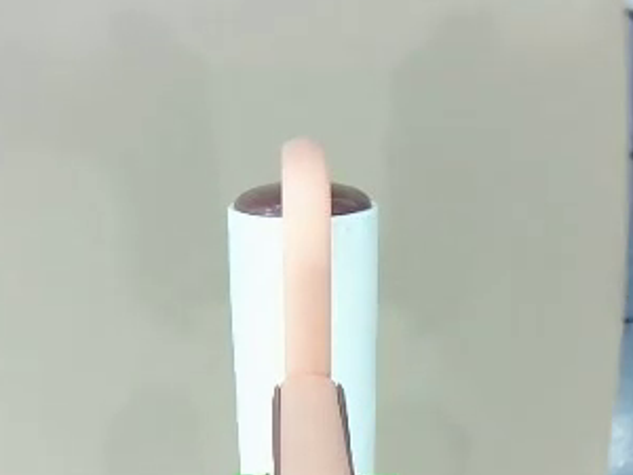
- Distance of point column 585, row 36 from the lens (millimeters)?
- 367 mm
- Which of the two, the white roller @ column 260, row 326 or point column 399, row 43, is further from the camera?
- Point column 399, row 43
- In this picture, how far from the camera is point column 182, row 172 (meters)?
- 0.384 m
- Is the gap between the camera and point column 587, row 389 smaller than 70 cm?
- Yes
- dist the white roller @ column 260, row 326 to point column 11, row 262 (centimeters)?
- 24.1 cm
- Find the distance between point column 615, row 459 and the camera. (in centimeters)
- 114.4 cm
